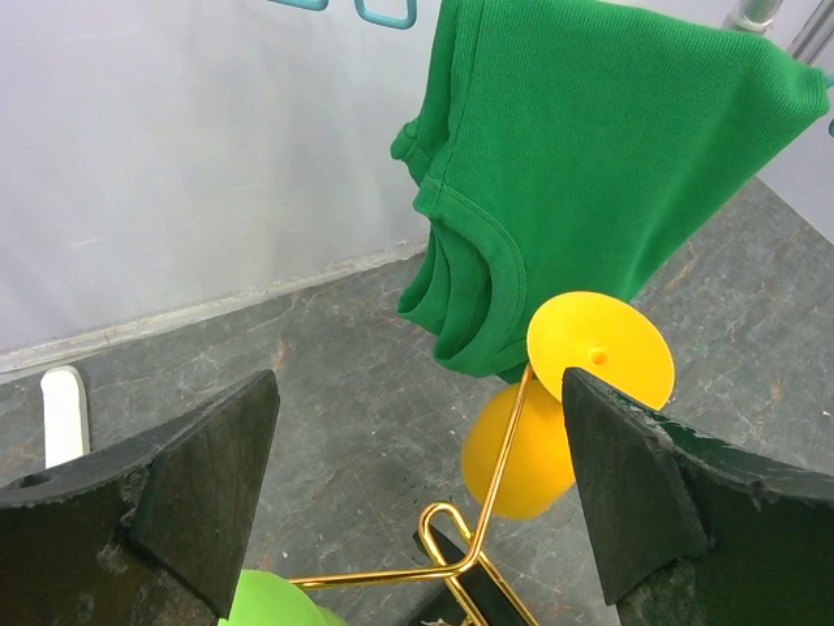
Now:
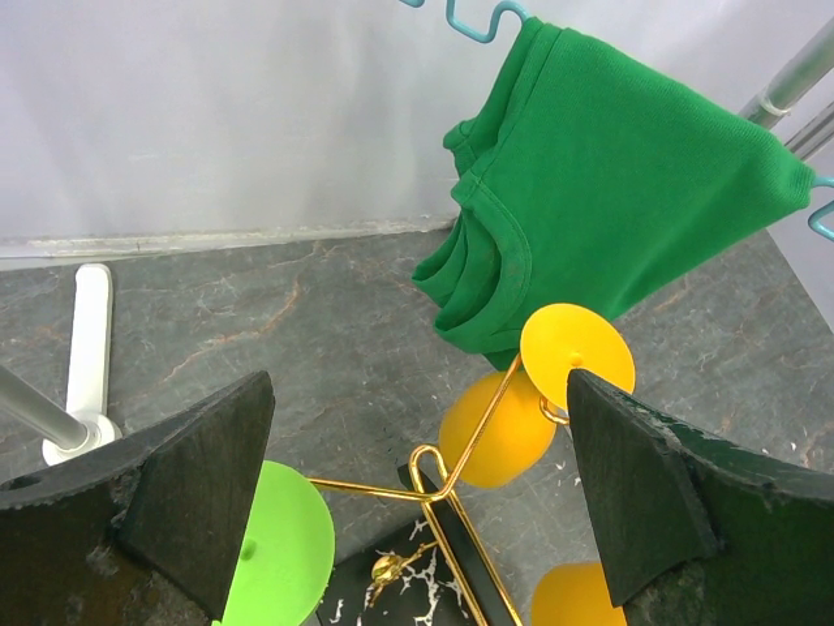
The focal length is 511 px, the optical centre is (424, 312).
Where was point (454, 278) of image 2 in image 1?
[441, 298]
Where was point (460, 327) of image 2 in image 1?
[463, 352]
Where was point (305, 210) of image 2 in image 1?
[275, 263]
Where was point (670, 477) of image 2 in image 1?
on the gripper
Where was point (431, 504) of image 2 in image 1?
[458, 576]
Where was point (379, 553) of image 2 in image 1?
[429, 624]
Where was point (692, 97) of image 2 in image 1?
[659, 23]
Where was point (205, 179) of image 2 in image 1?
[159, 252]
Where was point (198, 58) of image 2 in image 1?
[116, 123]
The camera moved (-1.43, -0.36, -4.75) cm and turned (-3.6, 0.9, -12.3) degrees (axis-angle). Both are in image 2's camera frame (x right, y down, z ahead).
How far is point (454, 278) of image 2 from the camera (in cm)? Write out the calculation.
Match in image 1: (441, 298)
Lens distortion: small
Without the rotation = (441, 298) rotated by (3.6, -0.9, 12.3) degrees = (439, 269)
Parallax in x = 439 - 454 = -15 px
Pixels from centre = 439 - 424 = 15 px
Depth = (focal length · move right - pixels from centre · move ahead) / parallax = (511 · (-1.43) - 15 · (-4.75)) / (-15) = (-730.73 - (-71.25)) / (-15) = -659.48 / (-15) = 44.0 cm
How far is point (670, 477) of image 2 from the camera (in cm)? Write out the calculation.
Match in image 1: it moves with the camera, so can't triangulate
Depth ≈ 8.6 cm
